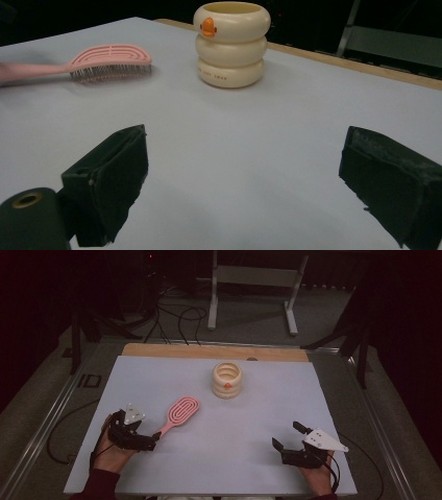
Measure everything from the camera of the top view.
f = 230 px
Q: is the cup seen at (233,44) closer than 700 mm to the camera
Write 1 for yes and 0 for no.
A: 1
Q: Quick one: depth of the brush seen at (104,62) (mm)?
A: 322
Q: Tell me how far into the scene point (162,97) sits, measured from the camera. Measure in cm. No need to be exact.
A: 31
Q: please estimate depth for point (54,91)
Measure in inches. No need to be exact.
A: 13
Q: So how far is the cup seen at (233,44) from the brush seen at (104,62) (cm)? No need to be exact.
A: 19
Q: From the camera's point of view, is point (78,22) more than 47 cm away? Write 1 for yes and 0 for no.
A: 1
